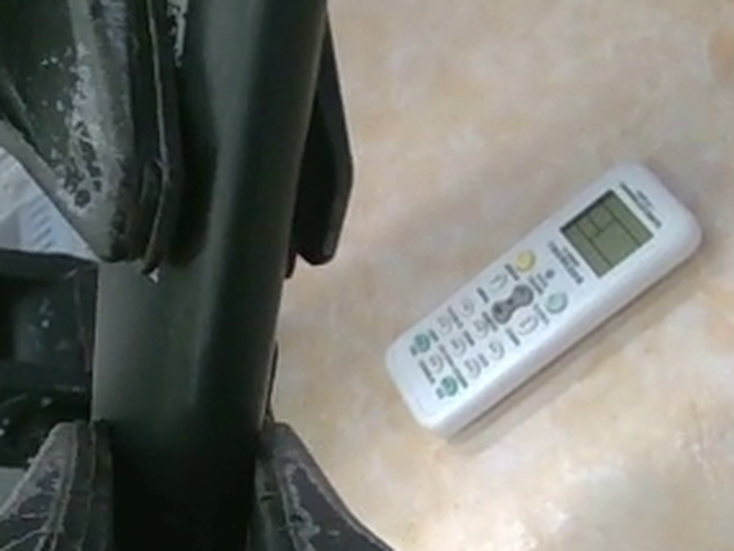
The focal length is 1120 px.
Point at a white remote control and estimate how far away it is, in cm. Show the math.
Pixel: (598, 253)
Endpoints: (407, 402), (671, 197)
Span in pixels = sqrt((671 - 407)^2 + (402 - 197)^2) = 334 px
Physical span: about 12.9 cm
Depth = focal length * physical span / span in pixels = 1120 * 12.9 / 334 = 43.3 cm
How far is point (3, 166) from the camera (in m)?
0.756
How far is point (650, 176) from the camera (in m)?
0.430
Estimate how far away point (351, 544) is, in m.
0.100
